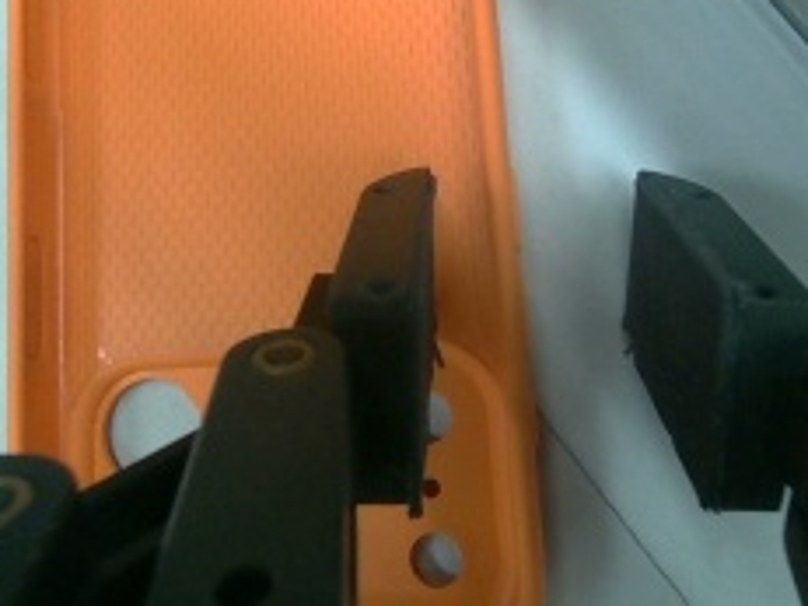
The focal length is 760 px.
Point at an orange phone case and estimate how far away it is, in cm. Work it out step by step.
Position in the image: (250, 22)
Edge pixels: (10, 200), (511, 198)
Span in the image = √((511 − 10)² + (200 − 198)²) = 501 px
Real span ≈ 7.8 cm
Depth = focal length × real span / span in the image = 760 × 7.8 / 501 = 11.8 cm
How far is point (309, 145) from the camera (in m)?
0.118
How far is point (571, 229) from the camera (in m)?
0.115
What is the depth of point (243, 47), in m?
0.121
